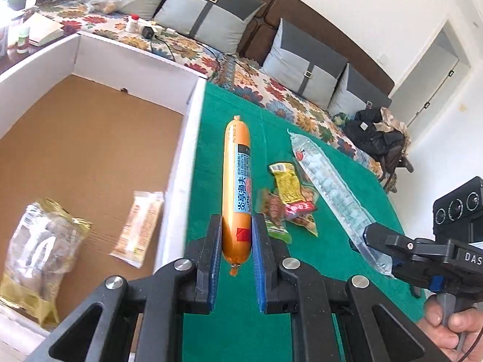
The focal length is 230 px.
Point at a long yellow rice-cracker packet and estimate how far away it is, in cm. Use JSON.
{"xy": [132, 246], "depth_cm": 23.0}
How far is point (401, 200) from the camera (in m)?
2.169
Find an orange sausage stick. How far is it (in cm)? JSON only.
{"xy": [237, 155], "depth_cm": 13.9}
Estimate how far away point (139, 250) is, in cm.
22.8
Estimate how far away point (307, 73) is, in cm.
134.4
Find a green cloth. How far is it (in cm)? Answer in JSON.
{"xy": [236, 344], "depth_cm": 21.4}
